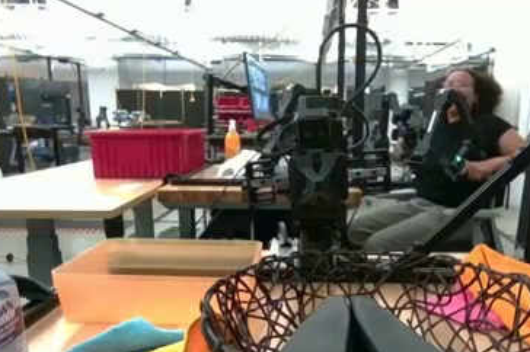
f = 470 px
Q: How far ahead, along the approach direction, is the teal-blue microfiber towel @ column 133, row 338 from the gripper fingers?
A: Estimated 29.2 centimeters.
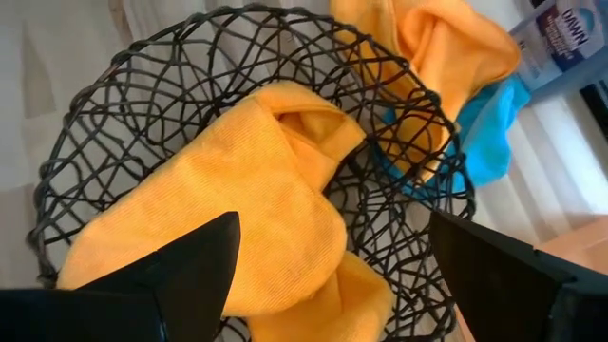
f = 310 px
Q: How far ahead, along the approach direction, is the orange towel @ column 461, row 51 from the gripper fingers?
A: Estimated 27.7 centimeters.
